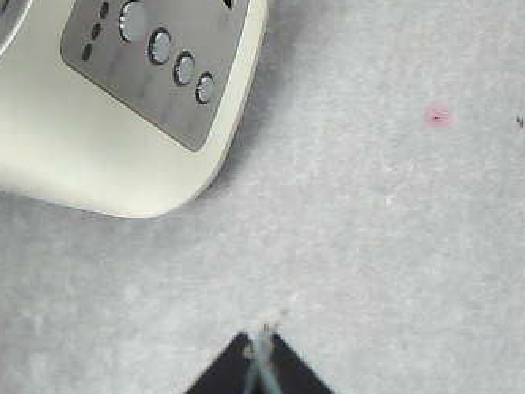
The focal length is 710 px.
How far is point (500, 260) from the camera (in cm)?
31.5
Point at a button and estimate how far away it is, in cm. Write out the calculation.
Position in the image: (133, 24)
Opposite edges: (133, 0), (133, 41)
Size in the image = 41 - 0 = 41 px
Real size ~ 1.4 cm
Depth = focal length * real size / size in the image = 710 * 1.4 / 41 = 24.2 cm
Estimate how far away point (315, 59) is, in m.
0.36
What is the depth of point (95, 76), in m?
0.24
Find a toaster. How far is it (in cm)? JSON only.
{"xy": [21, 11], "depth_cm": 20.7}
